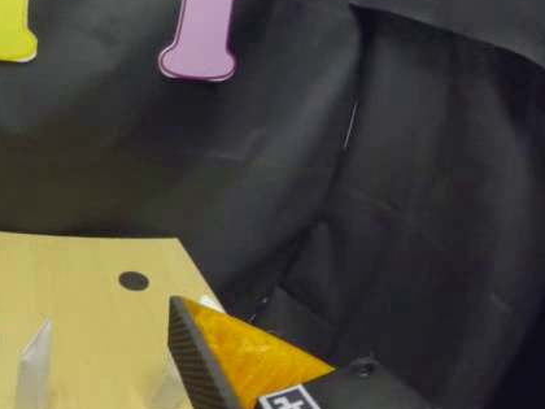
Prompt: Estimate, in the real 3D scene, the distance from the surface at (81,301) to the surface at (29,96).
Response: 0.399 meters

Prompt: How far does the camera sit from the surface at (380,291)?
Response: 0.959 meters

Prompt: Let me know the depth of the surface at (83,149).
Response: 0.648 meters

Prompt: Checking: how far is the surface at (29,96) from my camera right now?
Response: 0.544 meters

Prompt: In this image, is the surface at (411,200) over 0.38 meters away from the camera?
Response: Yes

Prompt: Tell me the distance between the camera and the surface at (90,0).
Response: 0.522 meters

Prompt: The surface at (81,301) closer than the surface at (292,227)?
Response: Yes

